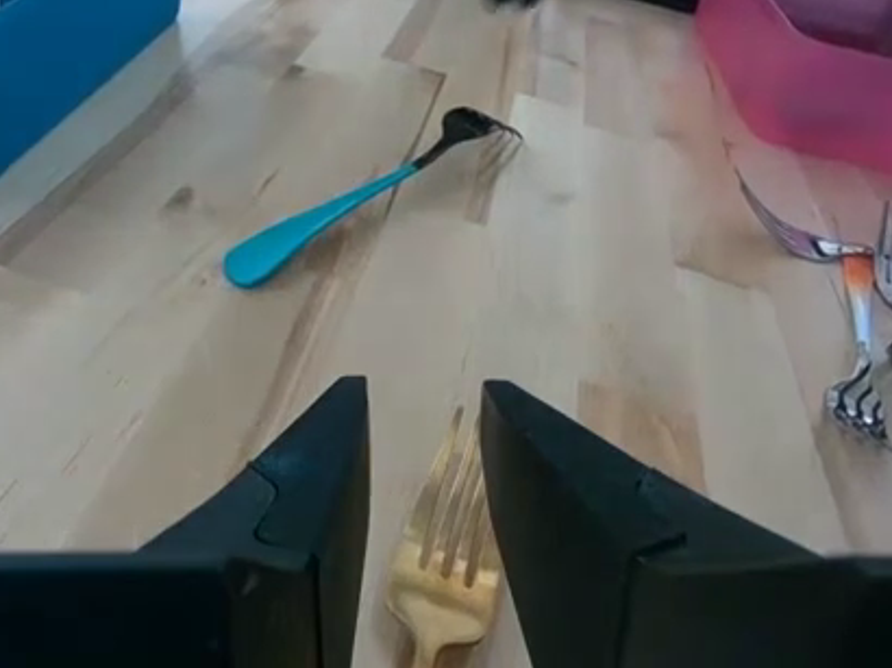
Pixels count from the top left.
**Question:** If something moved straight from the lens to each object at the same pace, which trip, to the teal-handled fork located at (338, 216) or the gold fork located at (438, 538), would be quicker?
**Answer:** the gold fork

**Question:** If the camera focused exactly on the teal-handled fork located at (338, 216), would the gold fork located at (438, 538) be blurred because it lies behind the focus or in front of the focus?
**Answer:** in front of the focus

